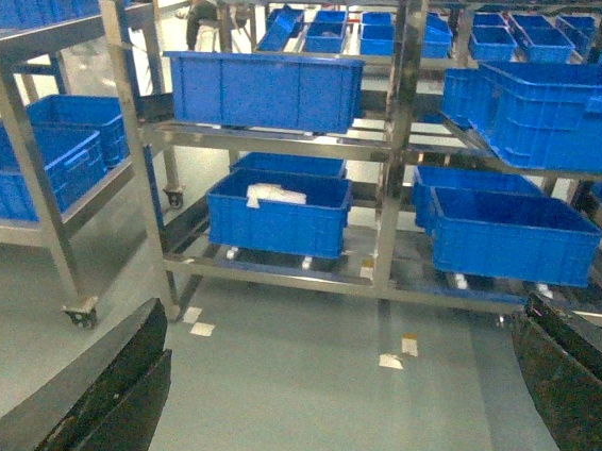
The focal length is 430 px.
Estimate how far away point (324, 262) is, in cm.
138.8
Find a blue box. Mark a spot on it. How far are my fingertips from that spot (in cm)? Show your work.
Where the fingertips would meet: pixel (345, 303), depth ≈ 10.0 cm
Blue box: pixel (305, 230), depth ≈ 126.8 cm
Forward = object depth - fingertip depth = 126.8 - 10.0 = 116.8 cm
Right of the fingertips ≈ -1.5 cm
Down from the fingertips ≈ 4.9 cm
Distance = sqrt(forward^2 + right^2 + down^2) = sqrt(116.8^2 + (-1.5)^2 + 4.9^2) = 116.9 cm
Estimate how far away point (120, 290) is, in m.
1.55
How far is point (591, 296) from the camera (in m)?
1.30
